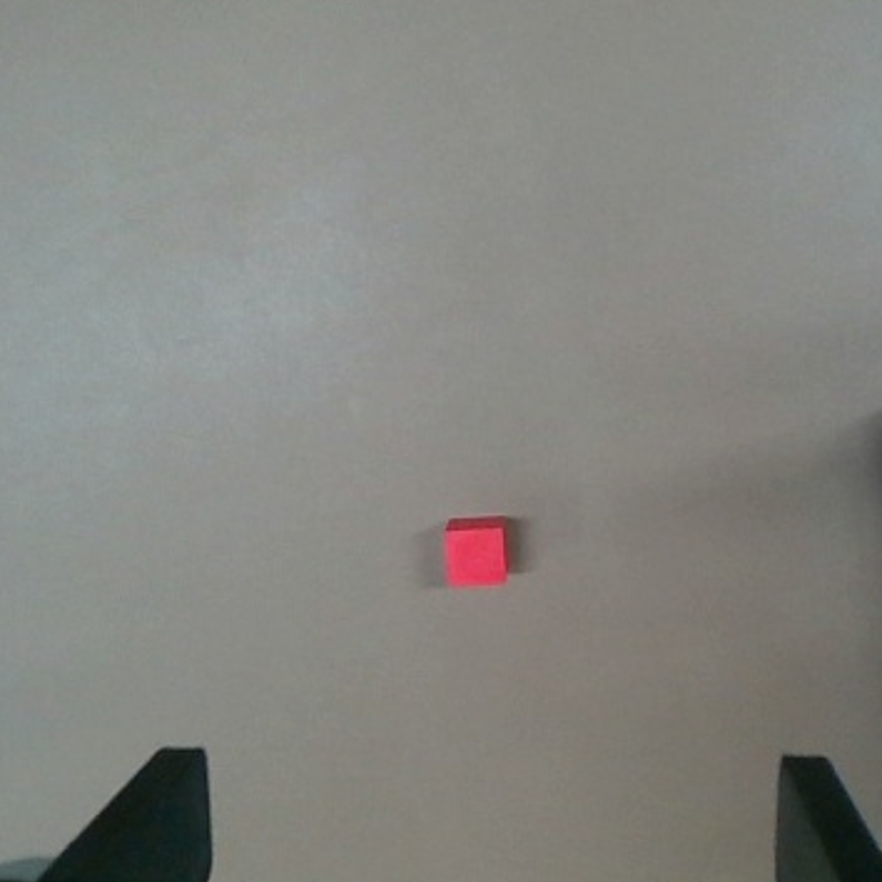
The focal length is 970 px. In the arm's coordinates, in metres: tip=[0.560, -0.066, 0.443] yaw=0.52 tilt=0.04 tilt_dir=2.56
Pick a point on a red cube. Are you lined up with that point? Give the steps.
Red cube: at (479, 551)
Where the gripper would land: (554, 515)
Offset right in the picture ≈ -0.043 m
Offset up in the picture ≈ -0.017 m
Picture right, in the arm's axes = (cos(yaw), sin(yaw)) = (cos(0.52), sin(0.52)) = (0.868, 0.497)
Picture up, in the arm's axes = (-sin(yaw), cos(yaw)) = (-0.497, 0.868)
Move = offset right * picture right + offset up * picture up = -0.043 * (0.868, 0.497) + (-0.017) * (-0.497, 0.868) = (-0.029, -0.036) m
Goal = tip + move = (0.560, -0.066) + (-0.029, -0.036) = (0.531, -0.102) m
Distance to move = sqrt((-0.029)^2 + (-0.036)^2) = 0.046 m
Lined up (within 0.02 m)? 0.046 >= 0.02, so no
